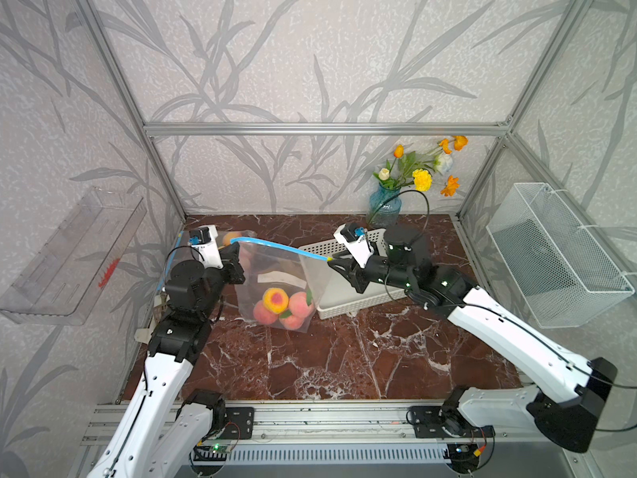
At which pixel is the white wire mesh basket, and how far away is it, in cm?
(575, 287), 60.8 cm
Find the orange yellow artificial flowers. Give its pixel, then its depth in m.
(416, 171), 0.946 m
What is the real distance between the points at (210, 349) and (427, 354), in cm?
64.9
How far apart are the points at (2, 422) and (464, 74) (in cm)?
135.7
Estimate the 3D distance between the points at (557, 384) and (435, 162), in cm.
80.7
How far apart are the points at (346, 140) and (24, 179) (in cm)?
85.4
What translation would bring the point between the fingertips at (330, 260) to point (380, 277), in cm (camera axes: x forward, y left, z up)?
-10.4, -9.1, -2.7
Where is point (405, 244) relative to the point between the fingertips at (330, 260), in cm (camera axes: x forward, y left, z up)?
-18.4, -11.5, 3.9
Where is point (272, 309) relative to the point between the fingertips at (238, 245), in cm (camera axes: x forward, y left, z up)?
11.7, -6.6, -18.4
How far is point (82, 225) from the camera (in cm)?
73.6
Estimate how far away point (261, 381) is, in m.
0.824
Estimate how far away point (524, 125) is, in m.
0.925
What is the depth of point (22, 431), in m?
0.582
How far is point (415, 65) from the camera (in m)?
0.840
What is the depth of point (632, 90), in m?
0.620
